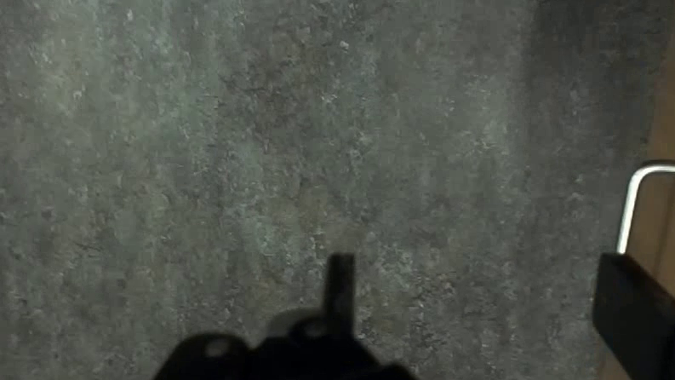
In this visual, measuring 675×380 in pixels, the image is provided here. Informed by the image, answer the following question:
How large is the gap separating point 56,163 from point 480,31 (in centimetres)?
88.6

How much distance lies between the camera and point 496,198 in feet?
3.817

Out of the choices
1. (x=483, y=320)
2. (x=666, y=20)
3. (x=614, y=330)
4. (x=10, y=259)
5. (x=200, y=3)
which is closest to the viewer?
(x=614, y=330)

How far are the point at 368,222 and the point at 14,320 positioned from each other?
35.42 inches

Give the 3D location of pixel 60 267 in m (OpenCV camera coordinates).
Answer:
(-0.619, 0.175, 1.412)

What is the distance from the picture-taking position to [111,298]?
1.419 m

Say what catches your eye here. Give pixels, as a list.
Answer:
- metal drawer handle (631,208)

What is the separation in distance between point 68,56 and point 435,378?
988 millimetres

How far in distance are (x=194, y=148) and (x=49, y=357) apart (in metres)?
0.694

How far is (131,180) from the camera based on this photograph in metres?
1.295

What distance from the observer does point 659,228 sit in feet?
1.233

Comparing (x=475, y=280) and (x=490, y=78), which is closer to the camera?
(x=490, y=78)

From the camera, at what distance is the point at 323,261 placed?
1282 millimetres

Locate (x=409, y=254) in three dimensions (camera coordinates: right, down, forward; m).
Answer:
(0.143, 0.128, 1.238)

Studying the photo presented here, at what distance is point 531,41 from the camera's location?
1053 millimetres

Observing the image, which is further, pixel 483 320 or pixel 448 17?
pixel 483 320

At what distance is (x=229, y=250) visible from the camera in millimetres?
1315

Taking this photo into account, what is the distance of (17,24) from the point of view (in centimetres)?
121.2
